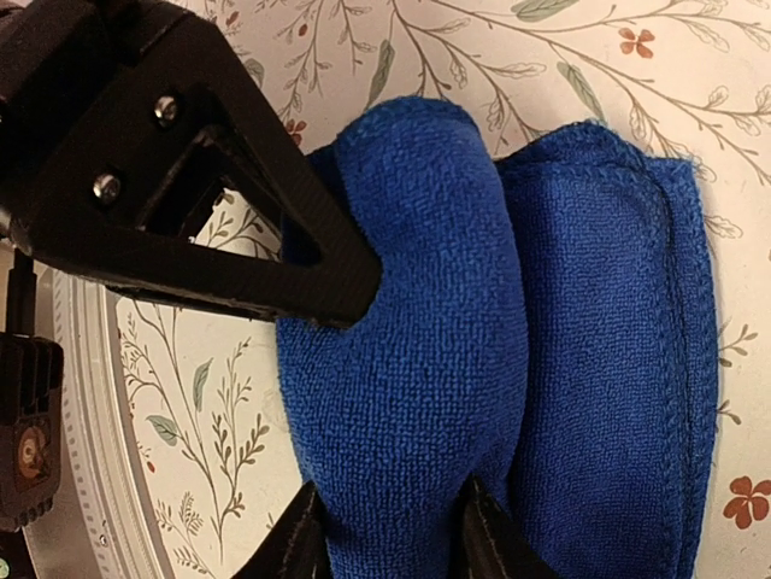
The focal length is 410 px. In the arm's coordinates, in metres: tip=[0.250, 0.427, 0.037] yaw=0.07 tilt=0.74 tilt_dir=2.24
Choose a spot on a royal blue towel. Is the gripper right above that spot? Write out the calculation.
Royal blue towel: at (405, 403)
Spot straight below the gripper: (392, 496)
Offset right in the picture ~ 0.012 m
Offset up in the picture ~ 0.026 m
Picture right, in the arm's axes = (cos(yaw), sin(yaw)) = (cos(0.07), sin(0.07)) = (0.998, 0.070)
Picture up, in the arm's axes = (-sin(yaw), cos(yaw)) = (-0.070, 0.998)
Move = offset right * picture right + offset up * picture up = 0.012 * (0.998, 0.070) + 0.026 * (-0.070, 0.998) = (0.010, 0.027) m
New position = tip + move = (0.250, 0.427) + (0.010, 0.027) = (0.260, 0.454) m
Length of the move = sqrt(0.010**2 + 0.027**2) = 0.029 m
Lined up (within 0.02 m)? 0.029 >= 0.02, so no
